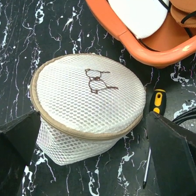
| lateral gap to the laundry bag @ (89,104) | Left by 0.7 cm. |
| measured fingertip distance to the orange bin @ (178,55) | 14.1 cm. |
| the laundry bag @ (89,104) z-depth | 22.6 cm. |
